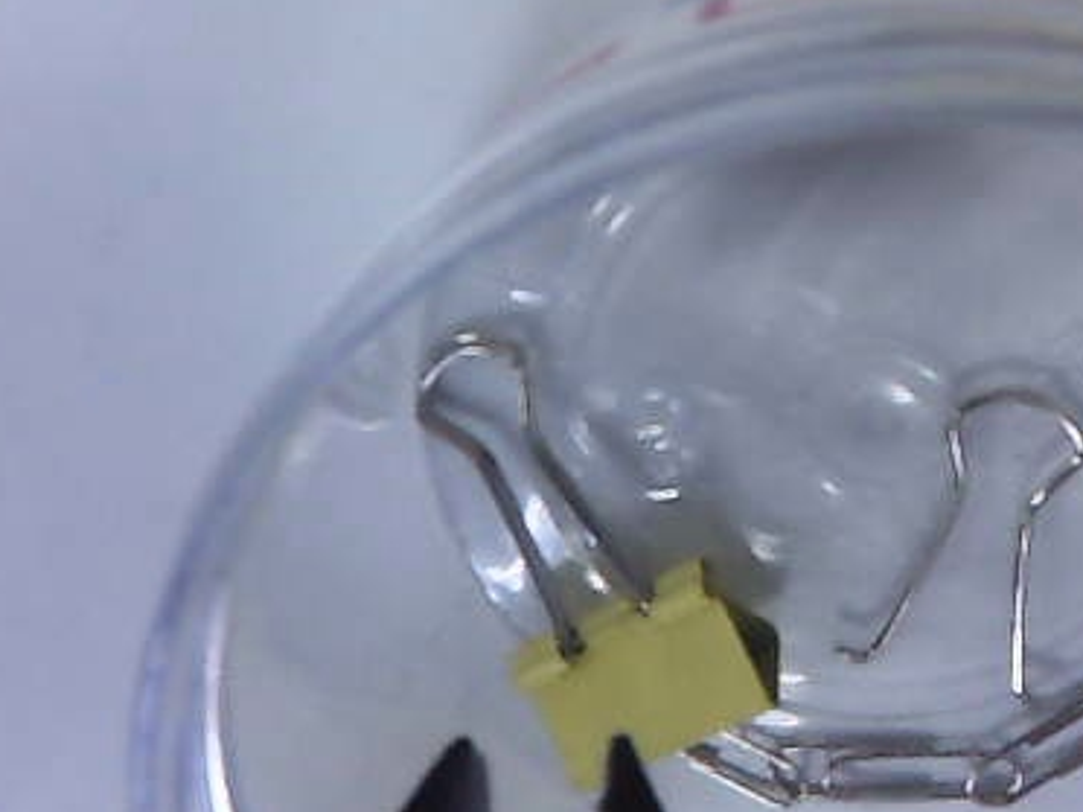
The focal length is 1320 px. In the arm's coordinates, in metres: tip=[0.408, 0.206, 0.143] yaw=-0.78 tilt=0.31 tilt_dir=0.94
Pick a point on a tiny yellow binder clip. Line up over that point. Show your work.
Tiny yellow binder clip: pixel (668, 665)
Going straight down, the gripper lands at: (624, 461)
Gap right in the image ~ 0.006 m
Gap up in the image ~ -0.017 m
Image right, in the arm's axes = (cos(yaw), sin(yaw)) = (cos(-0.78), sin(-0.78)) = (0.711, -0.703)
Image up, in the arm's axes = (-sin(yaw), cos(yaw)) = (0.703, 0.711)
Move = gap right * image right + gap up * image up = 0.006 * (0.711, -0.703) + (-0.017) * (0.703, 0.711) = (-0.008, -0.016) m
New position = tip + move = (0.408, 0.206) + (-0.008, -0.016) = (0.400, 0.190) m
Length of the move = sqrt((-0.008)**2 + (-0.016)**2) = 0.018 m
Lined up before the move (within 0.02 m)? 0.018 < 0.02, so yes
